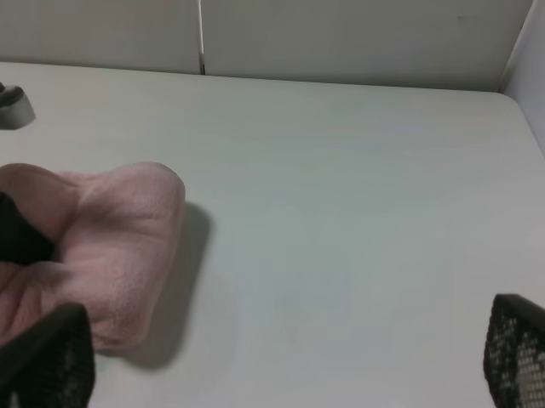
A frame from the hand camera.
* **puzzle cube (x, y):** Not in this picture.
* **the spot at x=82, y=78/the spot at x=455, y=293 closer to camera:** spot at x=455, y=293
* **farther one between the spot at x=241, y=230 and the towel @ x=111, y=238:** spot at x=241, y=230
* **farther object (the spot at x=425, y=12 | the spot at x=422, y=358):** spot at x=425, y=12
